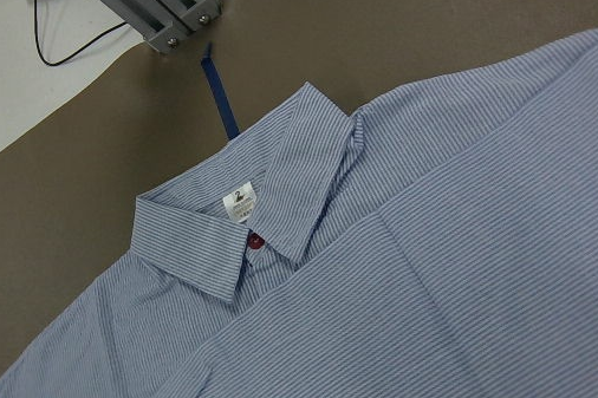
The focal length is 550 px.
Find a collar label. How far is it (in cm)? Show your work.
Location: (239, 203)
Edges: (227, 210), (256, 196)
Span in the image = sqrt((256 - 227)**2 + (210 - 196)**2) = 32 px
Physical span ~ 2.4 cm
Depth = focal length * physical span / span in the image = 550 * 2.4 / 32 = 41.2 cm
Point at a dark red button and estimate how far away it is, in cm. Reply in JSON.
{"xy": [254, 240], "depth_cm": 37.8}
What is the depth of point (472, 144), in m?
0.33
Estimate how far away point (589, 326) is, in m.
0.28
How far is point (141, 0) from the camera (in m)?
0.41
